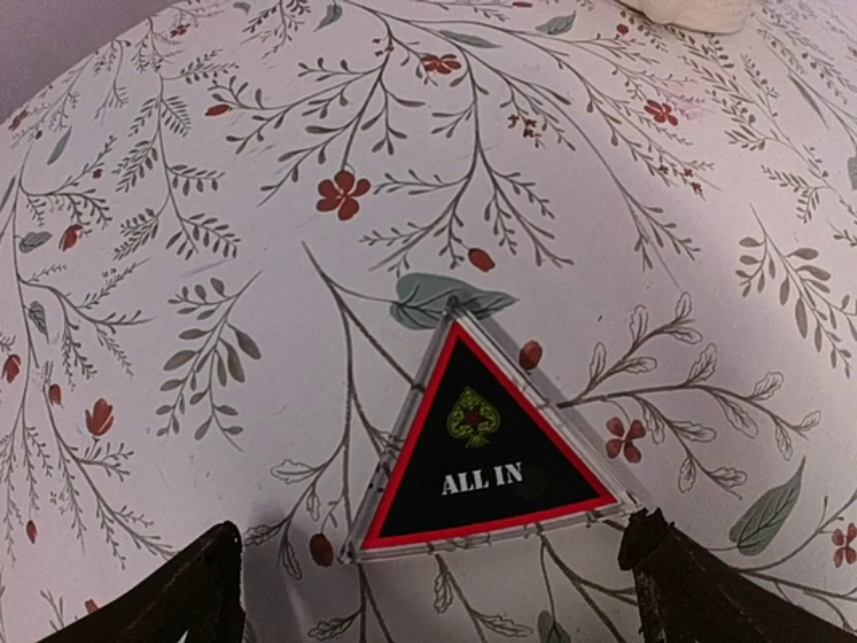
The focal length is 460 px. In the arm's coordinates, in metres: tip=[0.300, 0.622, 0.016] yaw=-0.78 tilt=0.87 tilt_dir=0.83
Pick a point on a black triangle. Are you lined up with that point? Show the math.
Black triangle: at (482, 448)
Spot straight below the gripper: (437, 550)
Gap right in the picture ≈ 0.011 m
Gap up in the picture ≈ 0.025 m
Picture right, in the arm's axes = (cos(yaw), sin(yaw)) = (cos(-0.78), sin(-0.78)) = (0.711, -0.703)
Picture up, in the arm's axes = (-sin(yaw), cos(yaw)) = (0.703, 0.711)
Move = gap right × picture right + gap up × picture up = 0.011 × (0.711, -0.703) + 0.025 × (0.703, 0.711) = (0.025, 0.010) m
Goal = tip + move = (0.300, 0.622) + (0.025, 0.010) = (0.325, 0.632) m
Distance to move = √(0.025² + 0.010²) = 0.027 m
Lined up (within 0.02 m)? 0.027 ≥ 0.02, so no
